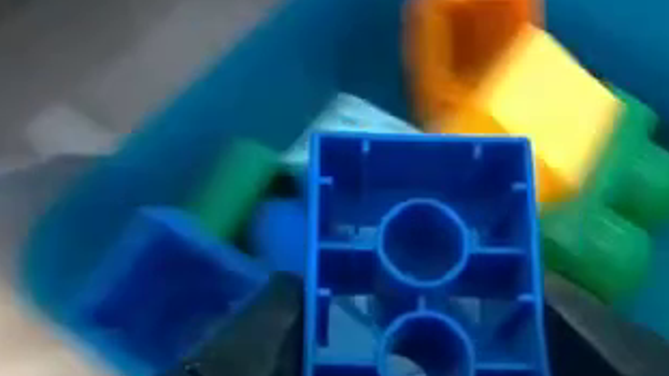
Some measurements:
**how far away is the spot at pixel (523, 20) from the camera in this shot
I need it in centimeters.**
20.8 centimeters

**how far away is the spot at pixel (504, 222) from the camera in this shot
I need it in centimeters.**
10.3 centimeters

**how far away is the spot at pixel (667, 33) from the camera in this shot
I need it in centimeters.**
20.7 centimeters

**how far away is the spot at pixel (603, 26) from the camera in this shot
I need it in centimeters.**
21.7 centimeters

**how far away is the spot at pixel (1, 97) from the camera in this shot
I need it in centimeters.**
25.2 centimeters

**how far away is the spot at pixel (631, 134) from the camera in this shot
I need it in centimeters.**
20.9 centimeters

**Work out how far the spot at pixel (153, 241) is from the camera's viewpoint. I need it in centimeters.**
15.2 centimeters

